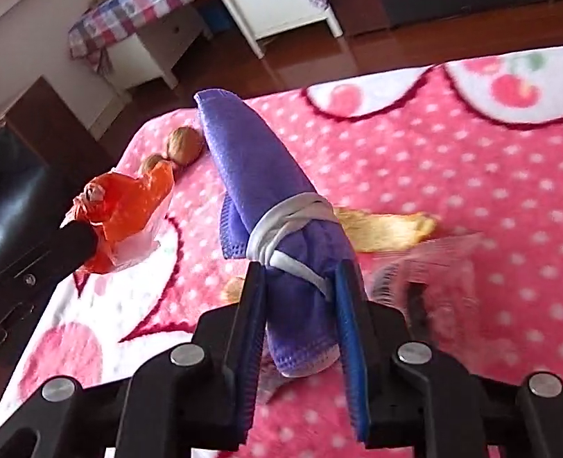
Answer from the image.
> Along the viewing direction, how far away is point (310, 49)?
149.1 centimetres
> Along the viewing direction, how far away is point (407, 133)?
27.9 centimetres
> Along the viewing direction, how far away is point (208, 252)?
30.9 centimetres
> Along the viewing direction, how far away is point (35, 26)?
160.8 centimetres
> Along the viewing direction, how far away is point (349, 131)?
30.9 centimetres
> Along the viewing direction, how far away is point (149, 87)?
207.5 centimetres
